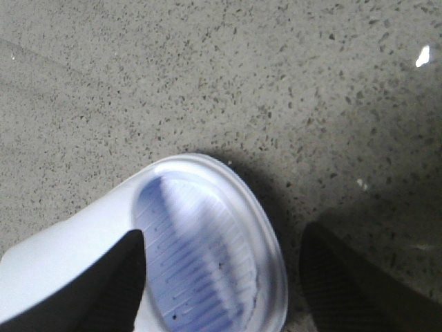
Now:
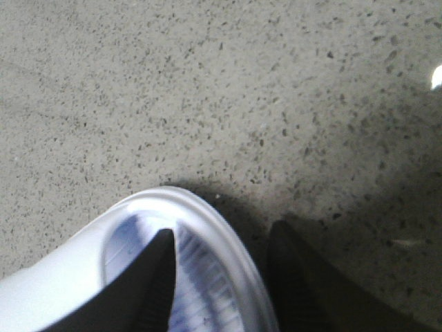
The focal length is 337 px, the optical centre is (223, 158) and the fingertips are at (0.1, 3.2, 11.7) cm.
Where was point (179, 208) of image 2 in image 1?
[202, 169]
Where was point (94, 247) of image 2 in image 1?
[124, 200]
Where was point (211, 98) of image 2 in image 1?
[225, 77]
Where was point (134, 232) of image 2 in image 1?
[158, 193]
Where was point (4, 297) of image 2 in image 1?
[44, 242]
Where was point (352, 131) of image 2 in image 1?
[349, 102]
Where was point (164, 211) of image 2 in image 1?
[188, 172]
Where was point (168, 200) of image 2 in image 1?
[191, 163]
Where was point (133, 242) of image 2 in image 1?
[157, 202]
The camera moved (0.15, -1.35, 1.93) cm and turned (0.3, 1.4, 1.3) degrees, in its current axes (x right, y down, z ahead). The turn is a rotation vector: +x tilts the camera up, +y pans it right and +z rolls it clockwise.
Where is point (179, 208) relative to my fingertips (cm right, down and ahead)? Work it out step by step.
In image 1: (202, 169)
Lens distortion: small
Without the rotation = (202, 169) rotated by (-0.3, -1.4, -1.3) degrees = (194, 171)
Shift in y = 171 - 208 = -37 px
Pixels from centre = 171 - 158 = 13 px
Depth = (focal length * move down - pixels from centre * move ahead) / shift = (337 * (-1.35) - 13 * 1.93) / (-37) = (-454.95 - 25.09) / (-37) = -480.04 / (-37) = 13.0 cm
Right of the camera = (x - centre x) * depth / focal length = (179 - 223) * 13.0 / 337 = -1.7 cm
Down from the camera = (y - centre y) * depth / focal length = (208 - 158) * 13.0 / 337 = 1.9 cm
From the fingertips = (right, down, depth) - fingertips = (-1.7, 1.9, 13.0) - (0.1, 3.2, 11.7) = (-1.8, -1.3, 1.3) cm
Between the fingers? no
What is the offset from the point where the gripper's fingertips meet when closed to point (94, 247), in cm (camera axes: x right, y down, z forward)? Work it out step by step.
In image 1: (124, 200)
Lens distortion: small
Without the rotation = (124, 200) rotated by (-0.3, -1.4, -1.3) degrees = (116, 204)
Shift in y = 204 - 247 = -43 px
Pixels from centre = 204 - 158 = 46 px
Depth = (focal length * move down - pixels from centre * move ahead) / shift = (337 * (-1.35) - 46 * 1.93) / (-43) = (-454.95 - 88.78) / (-43) = -543.73 / (-43) = 12.6 cm
Right of the camera = (x - centre x) * depth / focal length = (94 - 223) * 12.6 / 337 = -4.8 cm
Down from the camera = (y - centre y) * depth / focal length = (247 - 158) * 12.6 / 337 = 3.3 cm
From the fingertips = (right, down, depth) - fingertips = (-4.8, 3.3, 12.6) - (0.1, 3.2, 11.7) = (-4.9, 0.1, 0.9) cm
Between the fingers? maybe
